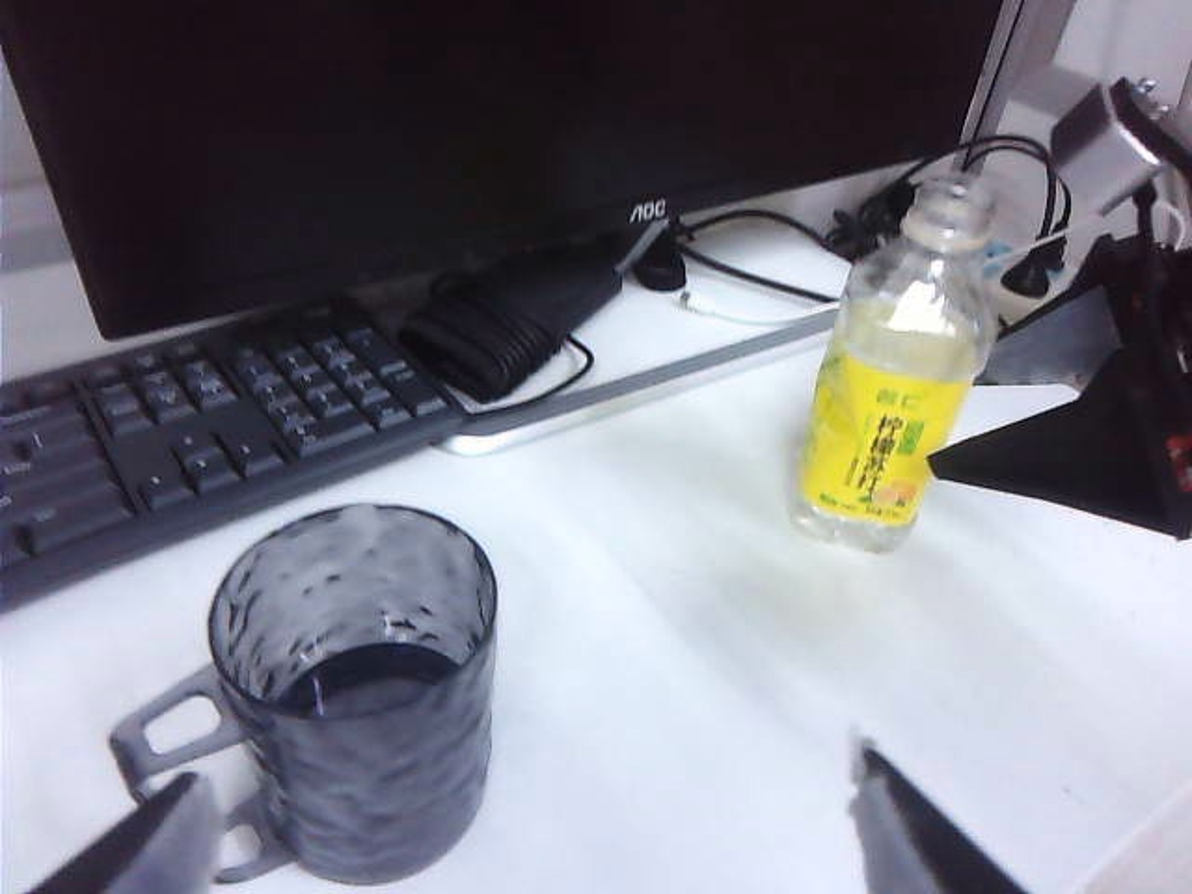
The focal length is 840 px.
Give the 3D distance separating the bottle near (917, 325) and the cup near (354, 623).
228 mm.
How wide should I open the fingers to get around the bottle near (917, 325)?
54 mm.
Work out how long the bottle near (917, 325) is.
161 mm.
